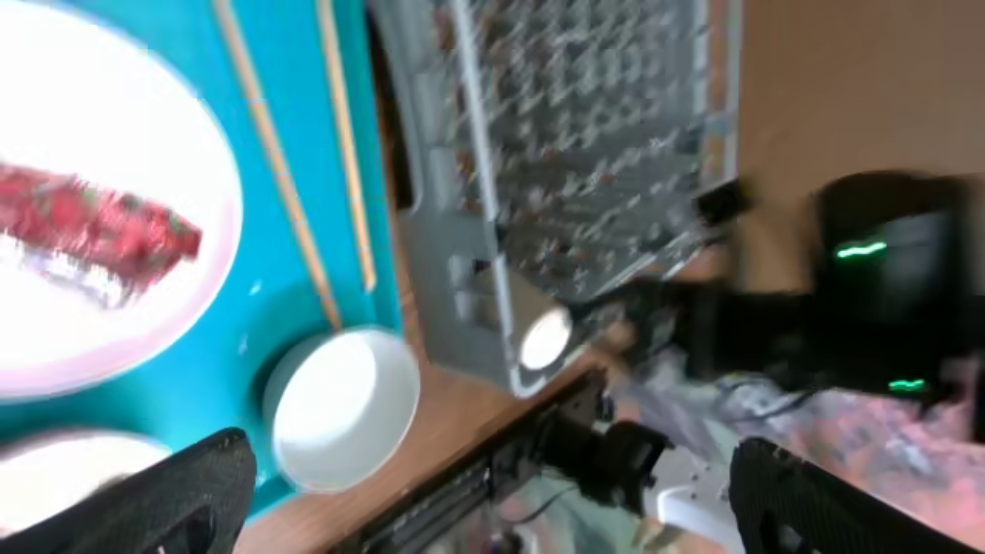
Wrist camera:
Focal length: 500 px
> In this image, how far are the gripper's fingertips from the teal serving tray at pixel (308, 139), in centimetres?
about 31.5 cm
